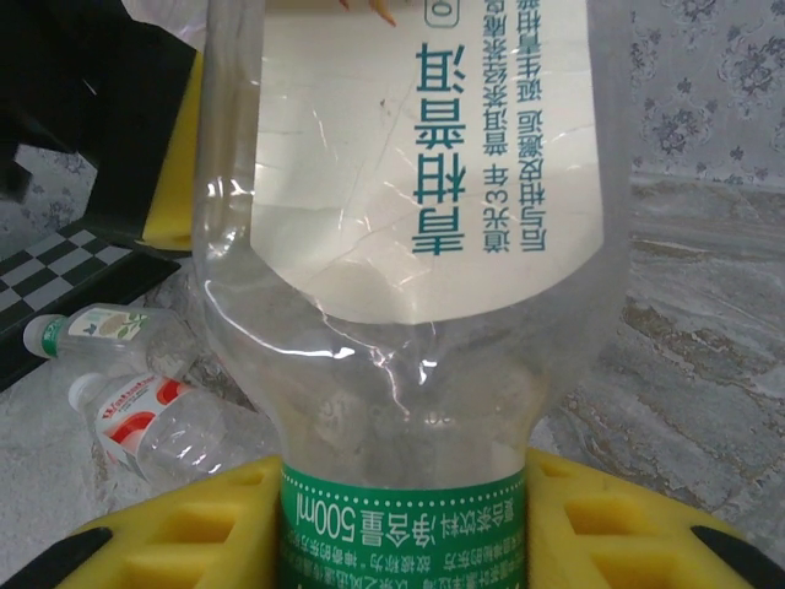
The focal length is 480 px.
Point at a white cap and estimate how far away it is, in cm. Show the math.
Position in the image: (33, 331)
Edge pixels: (34, 354), (46, 314)
Span in pixels = sqrt((46 - 34)**2 + (354 - 314)**2) = 42 px
Actual span ~ 3.8 cm
Depth = focal length * actual span / span in pixels = 480 * 3.8 / 42 = 43.4 cm
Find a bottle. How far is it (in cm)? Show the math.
Position in the image: (167, 430)
Edge pixels: (151, 485), (184, 384)
Span in pixels = sqrt((184 - 151)**2 + (485 - 384)**2) = 106 px
Actual span ~ 6.5 cm
Depth = focal length * actual span / span in pixels = 480 * 6.5 / 106 = 29.4 cm
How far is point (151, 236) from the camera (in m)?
0.129
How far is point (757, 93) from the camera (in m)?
0.436
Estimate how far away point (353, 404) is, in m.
0.066
